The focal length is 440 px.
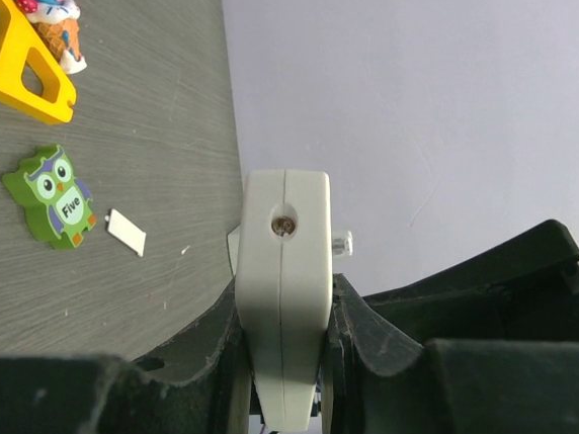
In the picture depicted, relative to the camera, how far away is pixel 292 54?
33.40 inches

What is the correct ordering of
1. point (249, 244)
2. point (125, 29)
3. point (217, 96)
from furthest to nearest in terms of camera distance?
point (217, 96) → point (125, 29) → point (249, 244)

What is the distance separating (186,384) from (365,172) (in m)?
0.80

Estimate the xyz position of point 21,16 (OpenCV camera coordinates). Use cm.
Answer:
(-18.7, -14.0, 31.0)

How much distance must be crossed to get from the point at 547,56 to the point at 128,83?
713mm

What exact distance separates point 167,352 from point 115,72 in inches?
17.16

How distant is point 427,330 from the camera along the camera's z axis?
21.2 cm

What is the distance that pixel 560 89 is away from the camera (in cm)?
76.4

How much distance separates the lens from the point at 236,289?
0.293 feet

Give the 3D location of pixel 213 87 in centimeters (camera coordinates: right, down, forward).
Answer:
(-12.8, -21.7, 73.8)

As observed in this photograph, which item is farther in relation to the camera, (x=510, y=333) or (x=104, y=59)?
(x=104, y=59)

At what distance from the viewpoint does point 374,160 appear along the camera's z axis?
2.712ft

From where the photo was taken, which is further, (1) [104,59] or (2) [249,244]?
(1) [104,59]

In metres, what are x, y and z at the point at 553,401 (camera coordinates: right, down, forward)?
(0.020, 0.014, 0.032)

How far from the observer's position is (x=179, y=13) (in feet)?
2.07

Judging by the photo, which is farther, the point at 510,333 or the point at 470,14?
the point at 470,14

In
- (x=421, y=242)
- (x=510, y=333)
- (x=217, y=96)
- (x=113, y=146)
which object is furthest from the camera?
(x=421, y=242)

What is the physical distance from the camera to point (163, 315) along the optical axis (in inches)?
19.34

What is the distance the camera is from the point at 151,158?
1.654ft

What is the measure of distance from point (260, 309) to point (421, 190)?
2.521 feet

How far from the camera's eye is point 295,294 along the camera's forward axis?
88 mm

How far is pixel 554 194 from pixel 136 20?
2.385 ft
